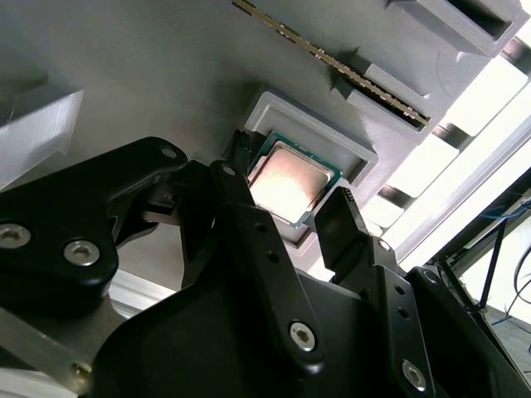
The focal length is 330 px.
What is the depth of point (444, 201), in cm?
17.4
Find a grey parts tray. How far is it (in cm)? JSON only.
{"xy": [294, 120], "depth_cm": 13.5}
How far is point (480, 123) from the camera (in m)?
0.151
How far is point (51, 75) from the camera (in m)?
0.137
